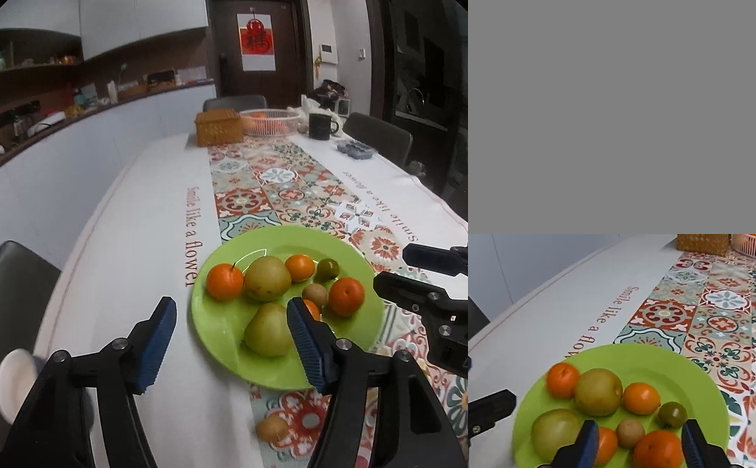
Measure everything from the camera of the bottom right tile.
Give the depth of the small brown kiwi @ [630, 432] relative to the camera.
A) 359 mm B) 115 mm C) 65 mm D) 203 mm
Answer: D) 203 mm
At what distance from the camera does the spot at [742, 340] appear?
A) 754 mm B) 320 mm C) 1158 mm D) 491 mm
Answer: B) 320 mm
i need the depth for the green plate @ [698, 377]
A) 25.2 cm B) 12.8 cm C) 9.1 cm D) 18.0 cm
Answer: A) 25.2 cm
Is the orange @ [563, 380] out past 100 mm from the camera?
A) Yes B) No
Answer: A) Yes
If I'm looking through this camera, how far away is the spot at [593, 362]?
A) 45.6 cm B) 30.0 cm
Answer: B) 30.0 cm
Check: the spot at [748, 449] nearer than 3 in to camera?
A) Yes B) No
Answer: B) No
